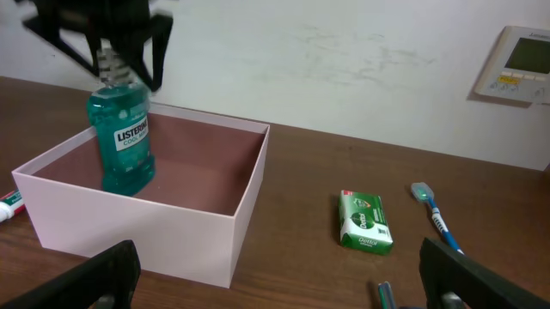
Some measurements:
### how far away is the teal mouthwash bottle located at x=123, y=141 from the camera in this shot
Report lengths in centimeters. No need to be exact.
That's 31 cm.

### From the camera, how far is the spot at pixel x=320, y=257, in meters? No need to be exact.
Close to 0.31 m.

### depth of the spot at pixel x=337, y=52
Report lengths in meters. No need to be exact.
Close to 0.55 m.

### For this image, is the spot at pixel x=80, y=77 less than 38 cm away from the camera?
no

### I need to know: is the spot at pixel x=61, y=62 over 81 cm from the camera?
no

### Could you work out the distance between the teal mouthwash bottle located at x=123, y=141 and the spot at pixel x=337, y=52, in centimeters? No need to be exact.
Roughly 42 cm.

